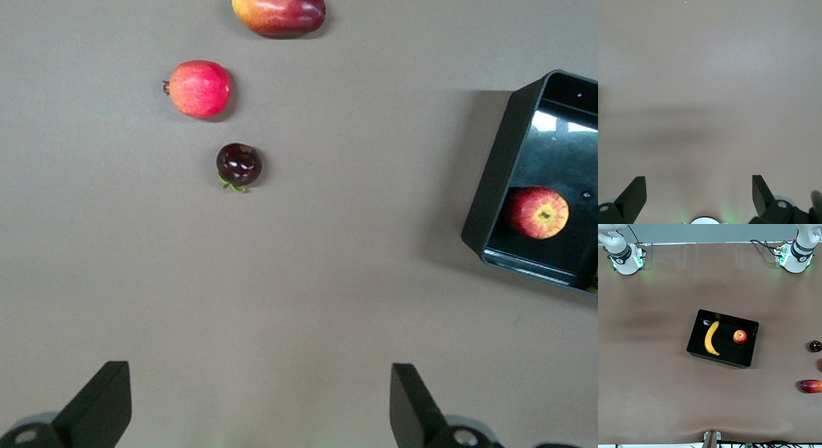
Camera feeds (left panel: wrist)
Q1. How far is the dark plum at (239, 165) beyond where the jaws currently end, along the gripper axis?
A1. 428 mm

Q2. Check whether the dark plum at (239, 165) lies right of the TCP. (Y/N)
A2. N

